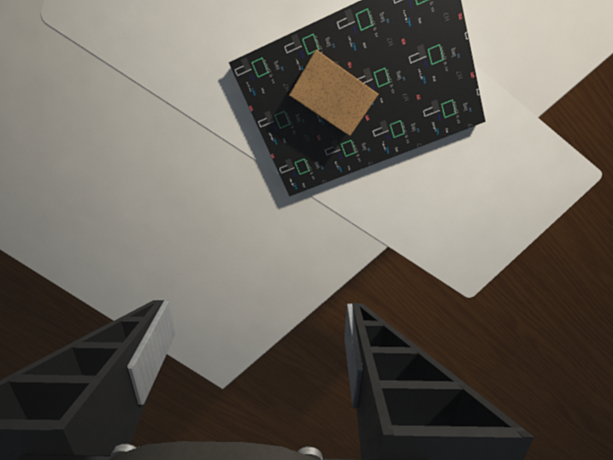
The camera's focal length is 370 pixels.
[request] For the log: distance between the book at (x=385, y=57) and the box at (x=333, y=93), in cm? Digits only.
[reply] 7
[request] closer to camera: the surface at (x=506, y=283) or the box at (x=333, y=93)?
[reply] box at (x=333, y=93)
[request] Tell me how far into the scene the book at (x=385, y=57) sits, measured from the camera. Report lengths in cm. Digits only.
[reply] 37
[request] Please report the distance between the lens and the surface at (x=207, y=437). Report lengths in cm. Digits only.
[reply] 198
